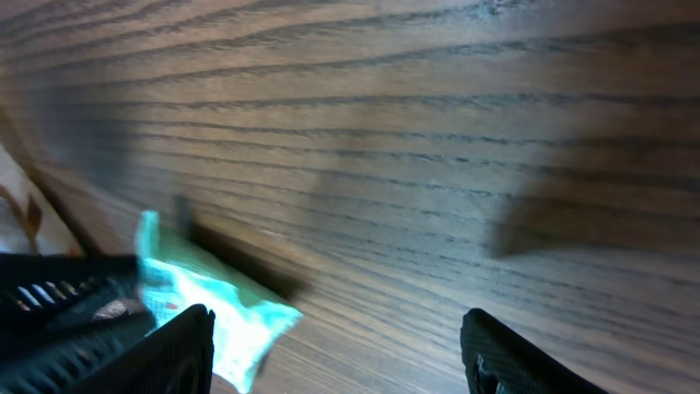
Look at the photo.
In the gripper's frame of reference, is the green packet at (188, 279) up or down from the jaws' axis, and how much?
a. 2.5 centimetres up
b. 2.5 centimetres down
b.
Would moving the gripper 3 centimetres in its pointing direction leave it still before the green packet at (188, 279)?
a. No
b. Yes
b.
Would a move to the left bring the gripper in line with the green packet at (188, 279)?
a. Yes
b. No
a.
